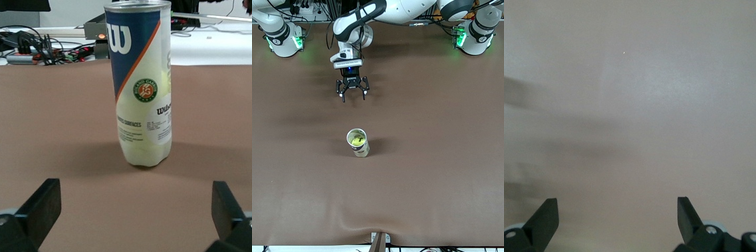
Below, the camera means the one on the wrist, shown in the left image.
approach-axis distance from the fingertips to the can @ x=141, y=82 = 135 mm
tool-frame up/down offset to the can @ x=141, y=82 = 68 mm up
